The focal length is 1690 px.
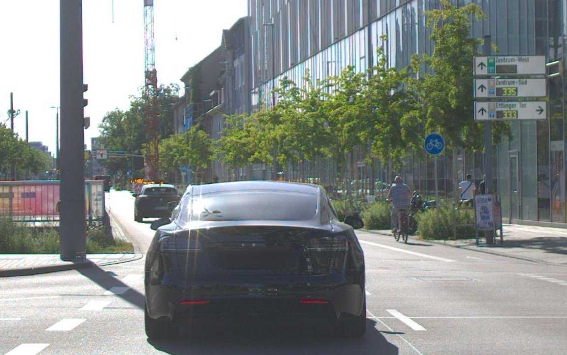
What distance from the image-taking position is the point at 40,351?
46.9ft

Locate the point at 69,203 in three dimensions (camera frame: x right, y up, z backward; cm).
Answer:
(-477, -57, -3762)

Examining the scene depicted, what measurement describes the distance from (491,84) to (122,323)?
26030 mm

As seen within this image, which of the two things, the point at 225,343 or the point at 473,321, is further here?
the point at 473,321

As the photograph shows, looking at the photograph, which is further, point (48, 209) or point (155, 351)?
point (48, 209)

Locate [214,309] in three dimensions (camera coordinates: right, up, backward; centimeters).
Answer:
(-57, -108, -1396)

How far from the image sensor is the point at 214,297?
13.9 metres

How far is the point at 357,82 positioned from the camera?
6766 cm

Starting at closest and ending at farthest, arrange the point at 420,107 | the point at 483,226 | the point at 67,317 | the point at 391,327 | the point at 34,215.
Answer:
the point at 391,327 < the point at 67,317 < the point at 34,215 < the point at 483,226 < the point at 420,107

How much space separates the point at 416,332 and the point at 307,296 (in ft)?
8.85

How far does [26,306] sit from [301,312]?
6733mm

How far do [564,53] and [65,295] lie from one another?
1255 inches

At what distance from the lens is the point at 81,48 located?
100 ft

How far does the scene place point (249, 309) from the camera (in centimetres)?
1390

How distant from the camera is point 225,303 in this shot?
13969 mm

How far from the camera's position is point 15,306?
19855 mm

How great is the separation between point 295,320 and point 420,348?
1.18 meters

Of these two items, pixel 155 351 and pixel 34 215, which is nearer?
pixel 155 351

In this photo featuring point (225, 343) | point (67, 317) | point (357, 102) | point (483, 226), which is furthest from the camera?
point (357, 102)

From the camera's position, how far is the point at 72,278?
2511 centimetres

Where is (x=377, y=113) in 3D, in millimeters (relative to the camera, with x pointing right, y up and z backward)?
(3216, 2175, -57581)

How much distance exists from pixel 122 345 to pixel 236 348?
1.06 meters

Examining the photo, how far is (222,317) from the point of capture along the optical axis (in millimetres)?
14220
